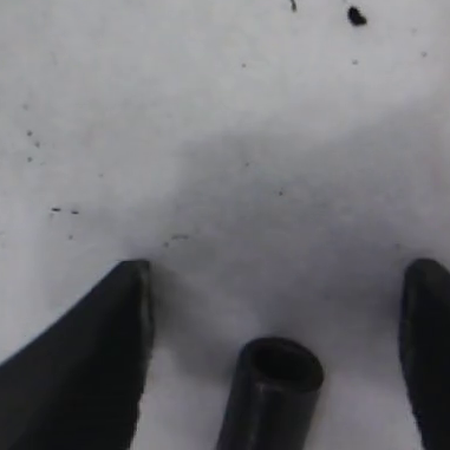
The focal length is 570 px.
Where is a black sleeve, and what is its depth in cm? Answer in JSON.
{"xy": [274, 392], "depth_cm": 10.7}
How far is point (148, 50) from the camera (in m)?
0.114
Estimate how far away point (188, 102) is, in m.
0.117
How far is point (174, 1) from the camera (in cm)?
11.1
